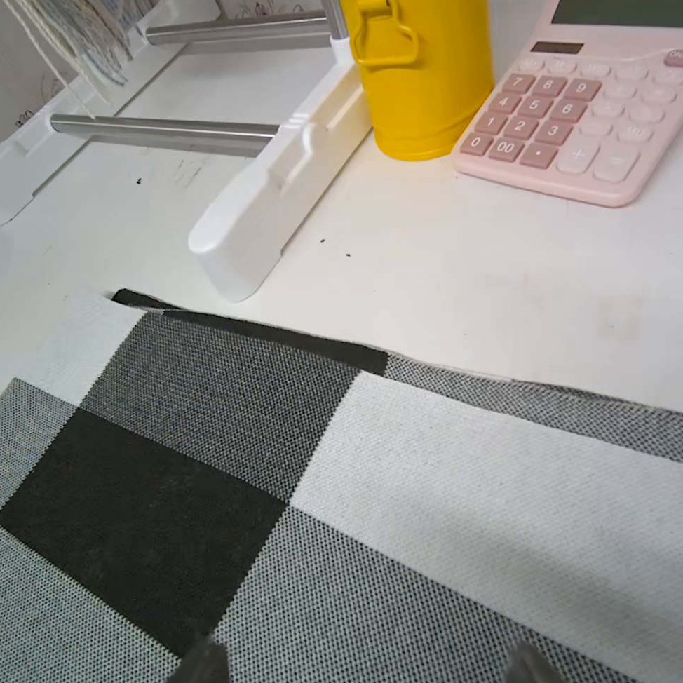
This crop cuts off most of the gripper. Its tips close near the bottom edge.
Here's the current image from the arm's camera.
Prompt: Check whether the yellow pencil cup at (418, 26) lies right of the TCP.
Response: yes

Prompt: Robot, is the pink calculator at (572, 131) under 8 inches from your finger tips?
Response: no

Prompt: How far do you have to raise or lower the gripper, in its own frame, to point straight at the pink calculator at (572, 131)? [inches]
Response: up 3.8

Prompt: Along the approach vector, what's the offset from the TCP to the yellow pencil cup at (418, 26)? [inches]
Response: 10.6

